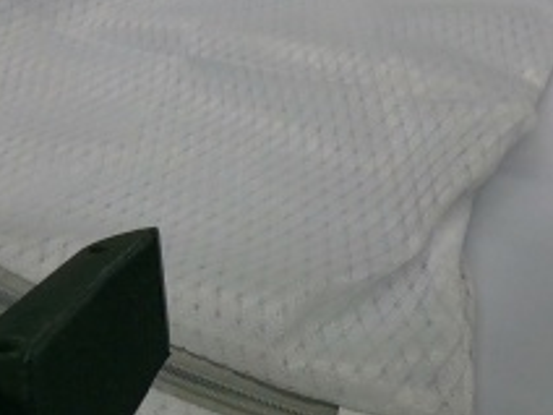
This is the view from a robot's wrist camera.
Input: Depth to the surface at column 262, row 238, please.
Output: approximately 18.3 centimeters
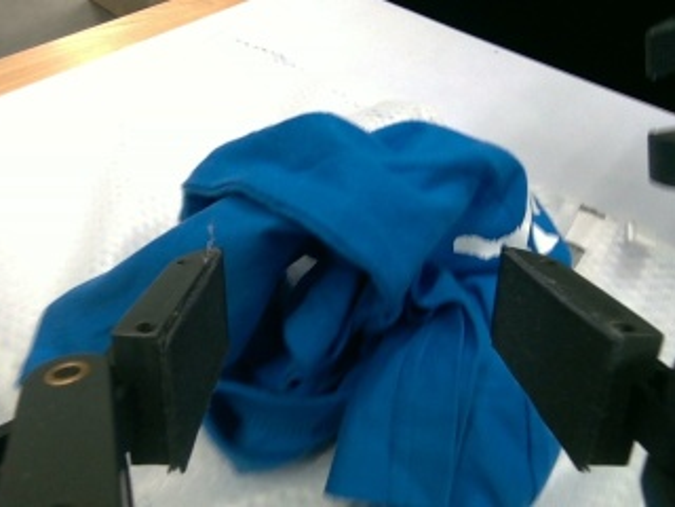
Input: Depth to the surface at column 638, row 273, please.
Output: approximately 24.1 centimeters
